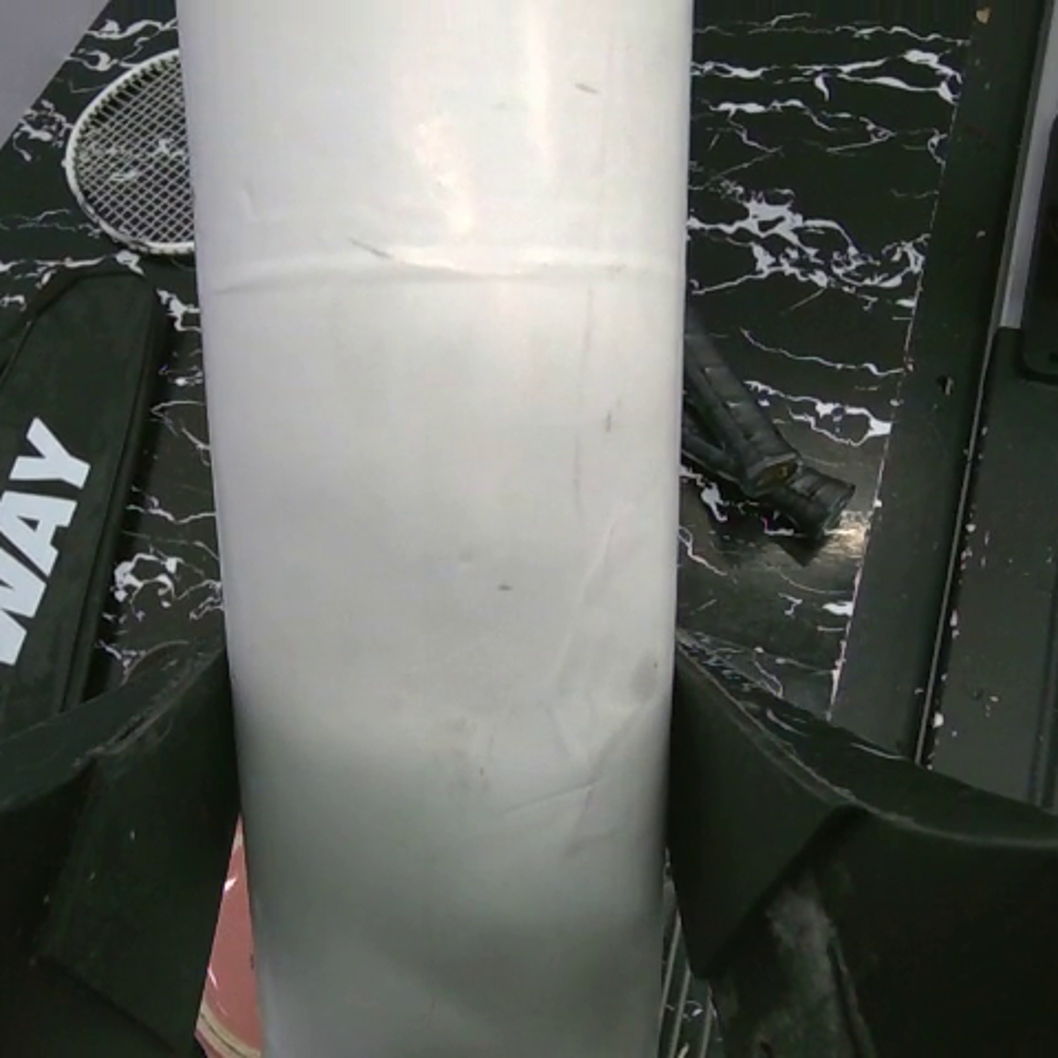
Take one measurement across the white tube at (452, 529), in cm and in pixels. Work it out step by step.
Real span ~ 5.7 cm
Edge pixels: (221, 529), (675, 529)
Apparent span = 675 - 221 = 454 px
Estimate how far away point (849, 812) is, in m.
0.075
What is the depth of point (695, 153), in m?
0.557
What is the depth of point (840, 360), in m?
0.472
